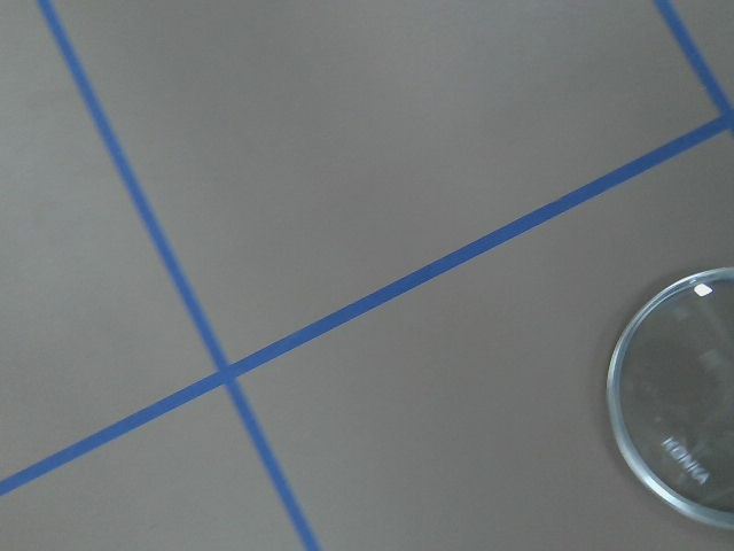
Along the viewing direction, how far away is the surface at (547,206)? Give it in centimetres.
37.3
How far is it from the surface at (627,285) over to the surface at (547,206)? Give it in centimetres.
7.7
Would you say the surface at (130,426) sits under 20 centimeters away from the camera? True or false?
False
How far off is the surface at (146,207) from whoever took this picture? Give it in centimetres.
39.2
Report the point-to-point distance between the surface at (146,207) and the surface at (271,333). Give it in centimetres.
13.2
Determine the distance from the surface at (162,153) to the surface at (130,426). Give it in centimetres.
20.1
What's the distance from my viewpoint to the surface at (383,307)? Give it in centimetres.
37.7
